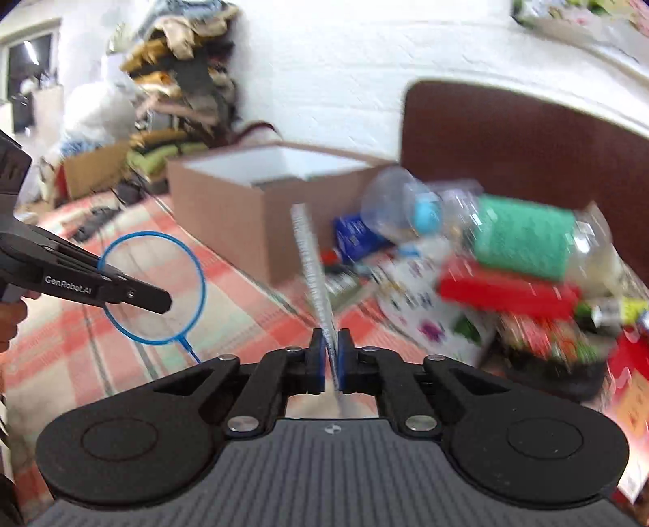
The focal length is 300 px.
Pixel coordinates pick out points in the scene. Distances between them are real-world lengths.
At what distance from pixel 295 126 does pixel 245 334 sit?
0.46 meters

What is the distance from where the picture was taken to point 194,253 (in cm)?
41.4

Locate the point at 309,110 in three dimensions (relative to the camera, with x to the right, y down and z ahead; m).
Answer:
(-0.048, -0.300, 0.547)

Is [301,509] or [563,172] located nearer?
[301,509]

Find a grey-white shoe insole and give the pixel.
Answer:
(312,260)

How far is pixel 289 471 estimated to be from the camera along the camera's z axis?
0.04 m

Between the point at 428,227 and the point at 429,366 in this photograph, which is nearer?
the point at 429,366

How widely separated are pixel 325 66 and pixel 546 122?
394mm

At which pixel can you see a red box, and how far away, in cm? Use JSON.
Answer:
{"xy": [507, 290], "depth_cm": 17.5}

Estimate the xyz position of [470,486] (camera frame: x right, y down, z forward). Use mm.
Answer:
(23, 38, 37)

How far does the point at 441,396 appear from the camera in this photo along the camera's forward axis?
0.237 feet

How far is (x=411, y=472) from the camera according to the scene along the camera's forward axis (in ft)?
0.14

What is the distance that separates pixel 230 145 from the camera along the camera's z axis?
2.133ft

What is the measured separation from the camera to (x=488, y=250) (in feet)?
0.69

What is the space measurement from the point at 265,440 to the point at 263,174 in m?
0.63

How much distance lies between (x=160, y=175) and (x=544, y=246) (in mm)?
752

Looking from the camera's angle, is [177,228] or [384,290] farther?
[177,228]

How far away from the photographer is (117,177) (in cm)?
74.7

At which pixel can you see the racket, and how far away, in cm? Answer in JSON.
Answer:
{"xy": [165, 260], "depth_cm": 40.2}

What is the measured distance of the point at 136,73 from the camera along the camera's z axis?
1.981 feet
